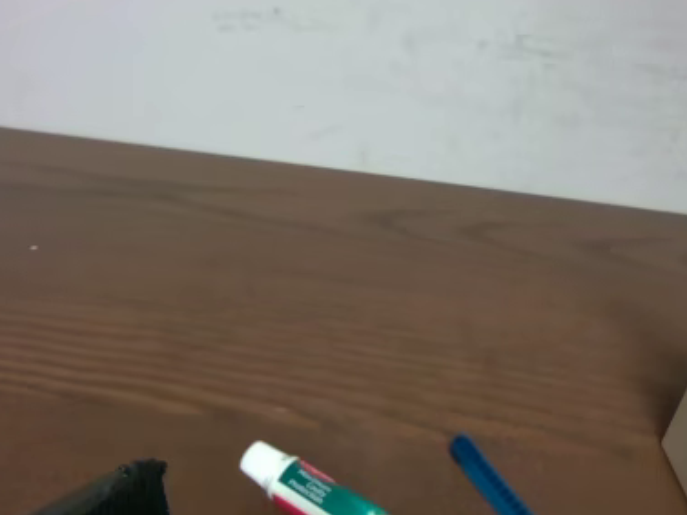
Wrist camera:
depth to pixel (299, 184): 23.3 inches
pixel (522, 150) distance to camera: 22.8 inches
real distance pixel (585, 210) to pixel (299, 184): 11.3 inches
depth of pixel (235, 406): 13.3 inches
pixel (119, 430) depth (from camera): 12.7 inches
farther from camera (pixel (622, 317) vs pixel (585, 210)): pixel (585, 210)
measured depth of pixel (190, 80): 23.8 inches
